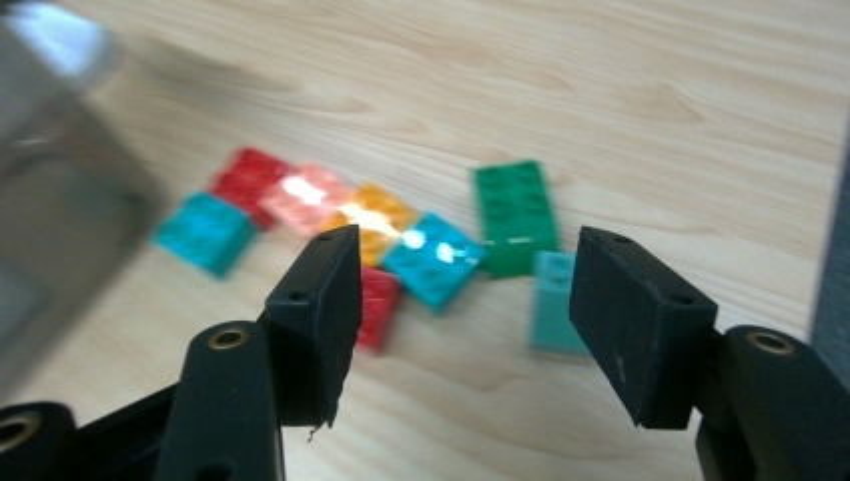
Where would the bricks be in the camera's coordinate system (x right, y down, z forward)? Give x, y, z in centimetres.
-0.9, 0.1, 18.4
